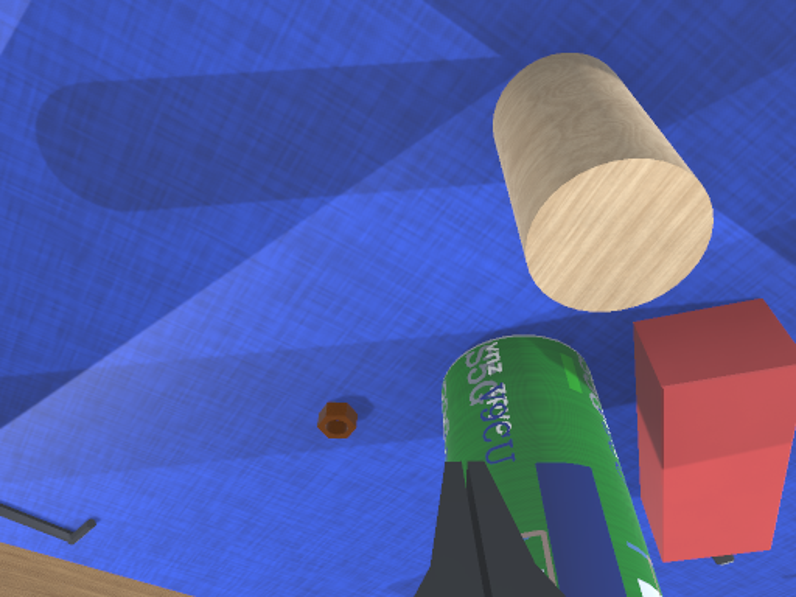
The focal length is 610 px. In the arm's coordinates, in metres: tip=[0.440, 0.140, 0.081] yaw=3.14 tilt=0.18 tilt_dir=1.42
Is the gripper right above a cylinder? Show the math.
Cylinder: pixel (596, 187)
Spot straight below the gripper: (436, 146)
Gap right in the image ≈ 0.032 m
Gap up in the image ≈ 0.023 m, after correcting for the viewing angle (in raw pixels, the point is below the landing spot)
Image right, in the arm's axes = (cos(yaw), sin(yaw)) = (cos(3.14), sin(3.14)) = (-1.000, 0.002)
Image up, in the arm's axes = (-sin(yaw), cos(yaw)) = (-0.002, -1.000)
Move = gap right × image right + gap up × image up = 0.032 × (-1.000, 0.002) + 0.023 × (-0.002, -1.000) = (-0.032, -0.023) m
Target = tip + move = (0.440, 0.140) + (-0.032, -0.023) = (0.408, 0.117) m
Distance to move = √((-0.032)² + (-0.023)²) = 0.039 m
Lined up (within 0.02 m)? 0.039 ≥ 0.02, so no
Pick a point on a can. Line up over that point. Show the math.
Can: pixel (549, 462)
Spot straight below the gripper: (436, 146)
Gap right in the image ≈ 0.036 m
Gap up in the image ≈ -0.082 m
Image right, in the arm's axes = (cos(yaw), sin(yaw)) = (cos(3.14), sin(3.14)) = (-1.000, 0.002)
Image up, in the arm's axes = (-sin(yaw), cos(yaw)) = (-0.002, -1.000)
Move = gap right × image right + gap up × image up = 0.036 × (-1.000, 0.002) + (-0.082) × (-0.002, -1.000) = (-0.036, 0.082) m
Target = tip + move = (0.440, 0.140) + (-0.036, 0.082) = (0.404, 0.222) m
Distance to move = √((-0.036)² + 0.082²) = 0.090 m
Lined up to begin with (within 0.02 m)? 0.090 ≥ 0.02, so no
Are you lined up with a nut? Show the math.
Nut: pixel (338, 425)
Spot straight below the gripper: (436, 146)
Gap right in the image ≈ -0.045 m
Gap up in the image ≈ -0.140 m
Image right, in the arm's axes = (cos(yaw), sin(yaw)) = (cos(3.14), sin(3.14)) = (-1.000, 0.002)
Image up, in the arm's axes = (-sin(yaw), cos(yaw)) = (-0.002, -1.000)
Move = gap right × image right + gap up × image up = -0.045 × (-1.000, 0.002) + (-0.140) × (-0.002, -1.000) = (0.045, 0.140) m
Target = tip + move = (0.440, 0.140) + (0.045, 0.140) = (0.485, 0.280) m
Distance to move = √(0.045² + 0.140²) = 0.147 m
Lined up (within 0.02 m)? 0.147 ≥ 0.02, so no
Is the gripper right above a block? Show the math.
Block: pixel (714, 426)
Spot straight below the gripper: (436, 146)
Gap right in the image ≈ 0.108 m
Gap up in the image ≈ -0.101 m
Image right, in the arm's axes = (cos(yaw), sin(yaw)) = (cos(3.14), sin(3.14)) = (-1.000, 0.002)
Image up, in the arm's axes = (-sin(yaw), cos(yaw)) = (-0.002, -1.000)
Move = gap right × image right + gap up × image up = 0.108 × (-1.000, 0.002) + (-0.101) × (-0.002, -1.000) = (-0.108, 0.101) m
Target = tip + move = (0.440, 0.140) + (-0.108, 0.101) = (0.332, 0.241) m
Distance to move = √((-0.108)² + 0.101²) = 0.148 m
Lined up (within 0.02 m)? 0.148 ≥ 0.02, so no
